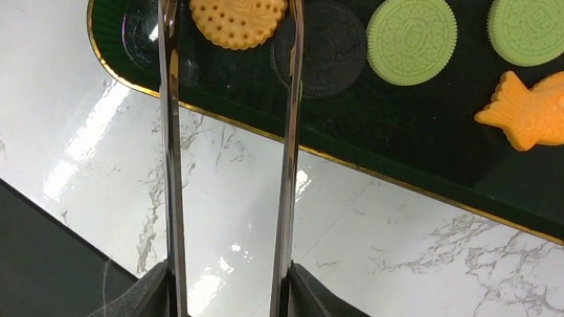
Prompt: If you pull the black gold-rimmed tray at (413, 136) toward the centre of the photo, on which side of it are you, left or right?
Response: left

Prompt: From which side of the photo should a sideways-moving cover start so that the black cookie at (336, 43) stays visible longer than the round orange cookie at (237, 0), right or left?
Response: left

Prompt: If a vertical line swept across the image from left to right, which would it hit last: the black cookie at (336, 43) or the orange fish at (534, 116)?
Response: the orange fish

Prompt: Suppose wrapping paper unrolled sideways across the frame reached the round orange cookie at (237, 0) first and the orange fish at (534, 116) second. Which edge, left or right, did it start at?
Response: left

